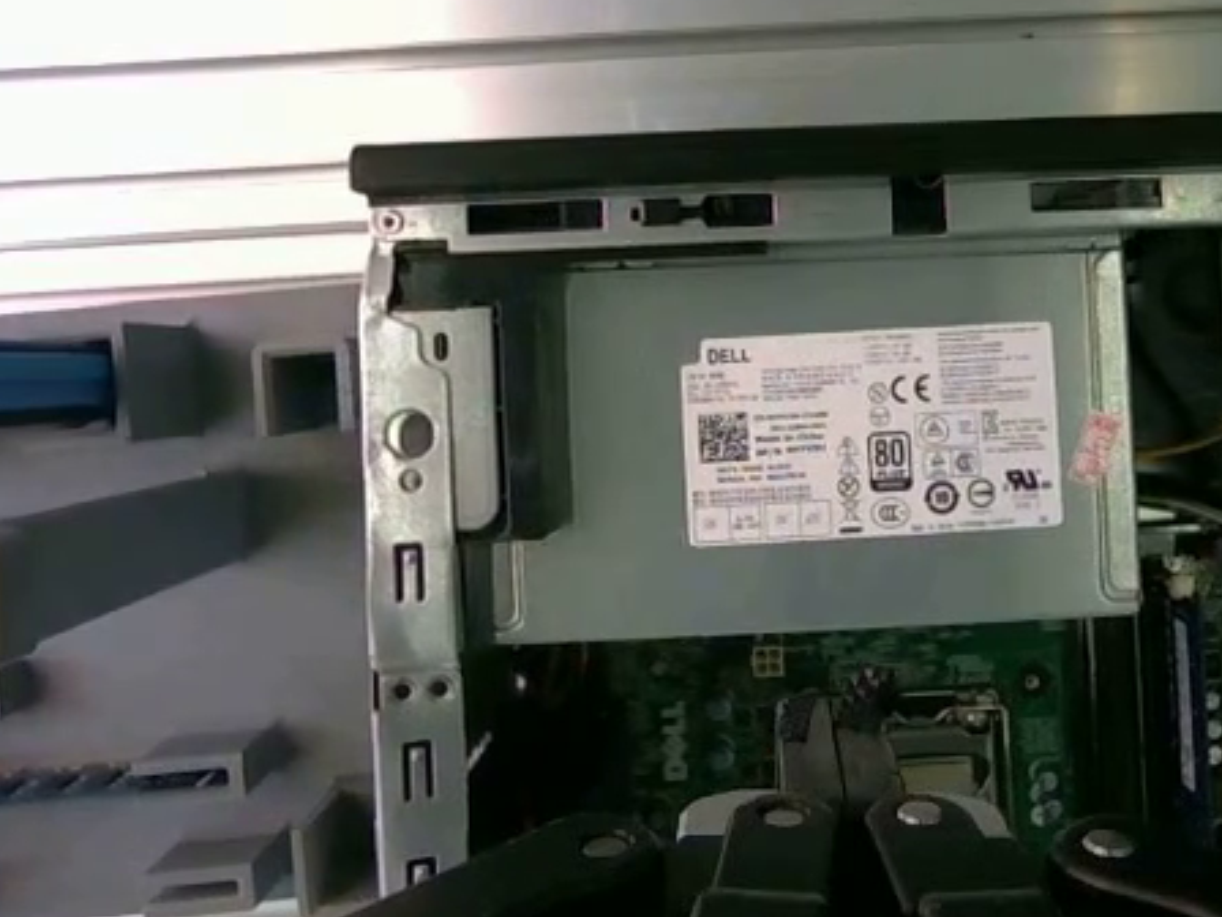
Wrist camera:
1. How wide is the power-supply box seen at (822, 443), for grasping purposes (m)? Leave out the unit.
0.075
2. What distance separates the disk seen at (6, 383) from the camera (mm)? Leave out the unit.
289
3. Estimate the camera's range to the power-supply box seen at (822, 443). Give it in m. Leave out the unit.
0.222
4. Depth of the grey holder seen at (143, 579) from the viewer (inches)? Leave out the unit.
11.9
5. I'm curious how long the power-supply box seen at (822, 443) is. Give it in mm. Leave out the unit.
115
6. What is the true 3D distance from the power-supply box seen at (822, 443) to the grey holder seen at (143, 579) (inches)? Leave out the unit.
8.3
